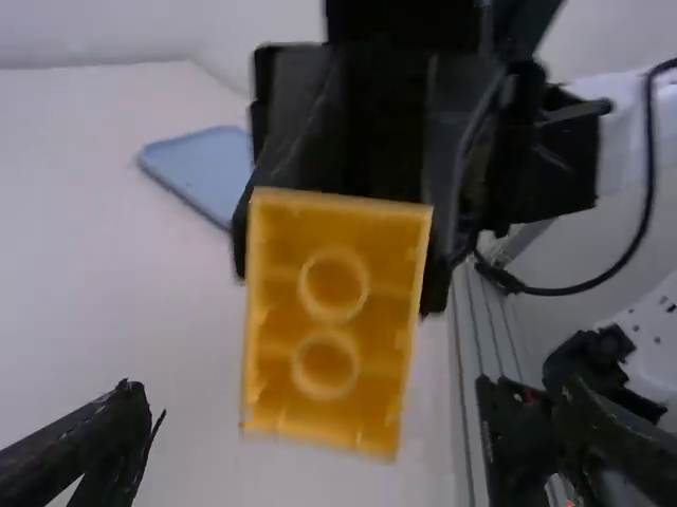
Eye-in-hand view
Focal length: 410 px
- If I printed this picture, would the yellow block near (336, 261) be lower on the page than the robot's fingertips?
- No.
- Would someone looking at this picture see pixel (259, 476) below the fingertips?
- Yes.
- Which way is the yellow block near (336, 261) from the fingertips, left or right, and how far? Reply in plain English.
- It comes to 0.2 cm left.
